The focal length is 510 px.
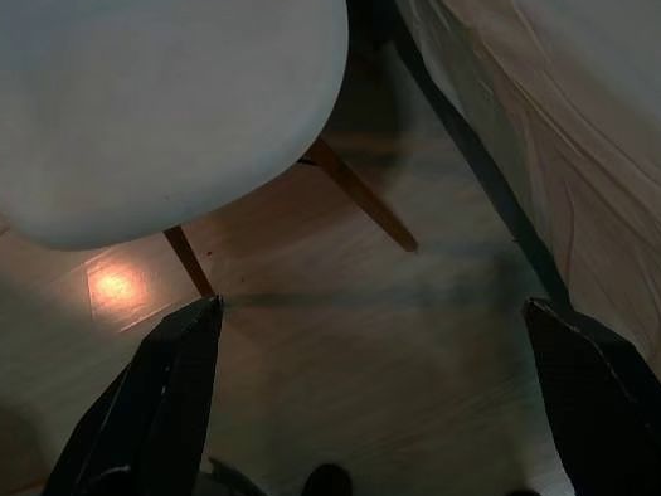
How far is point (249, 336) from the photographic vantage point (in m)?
0.841

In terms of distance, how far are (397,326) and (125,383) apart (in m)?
0.699

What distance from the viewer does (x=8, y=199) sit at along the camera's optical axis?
20.82 inches

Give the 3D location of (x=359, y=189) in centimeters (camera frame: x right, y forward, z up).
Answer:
(3.9, 69.1, 8.1)

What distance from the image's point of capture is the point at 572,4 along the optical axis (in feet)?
1.131

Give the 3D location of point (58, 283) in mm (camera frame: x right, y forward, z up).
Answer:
(-557, 1028, -73)

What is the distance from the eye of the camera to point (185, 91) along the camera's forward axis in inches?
19.70

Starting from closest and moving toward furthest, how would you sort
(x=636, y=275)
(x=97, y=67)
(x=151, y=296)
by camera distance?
1. (x=636, y=275)
2. (x=97, y=67)
3. (x=151, y=296)

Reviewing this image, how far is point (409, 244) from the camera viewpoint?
78.8 cm

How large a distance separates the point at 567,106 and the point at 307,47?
22.4cm

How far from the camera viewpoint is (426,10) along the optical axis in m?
0.532

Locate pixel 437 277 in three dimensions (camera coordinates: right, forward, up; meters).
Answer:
(0.161, 0.762, -0.044)

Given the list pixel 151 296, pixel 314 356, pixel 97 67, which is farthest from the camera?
pixel 151 296

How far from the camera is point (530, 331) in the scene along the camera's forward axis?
107 mm

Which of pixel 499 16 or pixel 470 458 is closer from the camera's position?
pixel 499 16

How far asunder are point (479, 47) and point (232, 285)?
1.944ft

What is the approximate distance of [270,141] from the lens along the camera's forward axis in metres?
0.442

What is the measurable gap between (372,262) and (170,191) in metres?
0.414

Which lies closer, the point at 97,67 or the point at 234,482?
the point at 234,482

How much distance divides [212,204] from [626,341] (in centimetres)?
42.0

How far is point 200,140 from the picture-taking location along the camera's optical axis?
0.470m

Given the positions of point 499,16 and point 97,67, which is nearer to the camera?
point 499,16

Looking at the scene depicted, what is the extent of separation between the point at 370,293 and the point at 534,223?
33.8 cm
